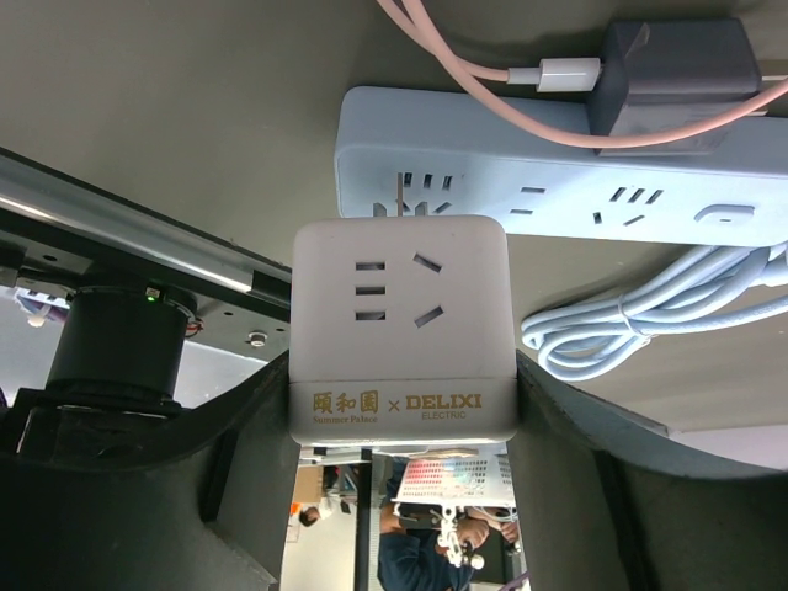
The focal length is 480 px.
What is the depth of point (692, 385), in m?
0.511
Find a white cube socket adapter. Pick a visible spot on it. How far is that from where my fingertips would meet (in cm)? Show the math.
Where the fingertips would meet: at (403, 358), depth ~ 14.9 cm
White cube socket adapter: at (403, 325), depth ~ 11.8 cm
Ahead = object depth - fingertip depth = 11.8 - 14.9 = -3.1 cm
Right of the fingertips ~ 0.0 cm
Down from the fingertips ~ -1.2 cm
Total distance = sqrt(ahead**2 + right**2 + down**2) = sqrt((-3.1)**2 + 0.0**2 + (-1.2)**2) = 3.3 cm
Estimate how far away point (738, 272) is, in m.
0.209
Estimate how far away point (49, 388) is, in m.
0.237
